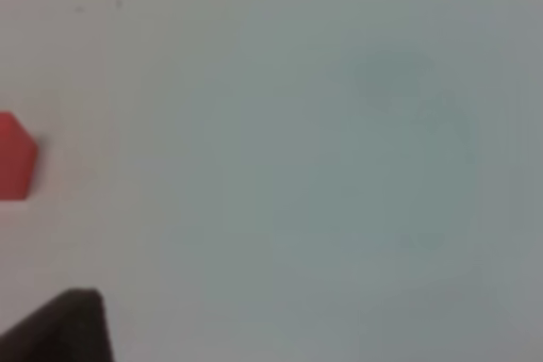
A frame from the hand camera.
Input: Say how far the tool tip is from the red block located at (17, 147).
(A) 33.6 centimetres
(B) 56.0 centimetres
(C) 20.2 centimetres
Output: A
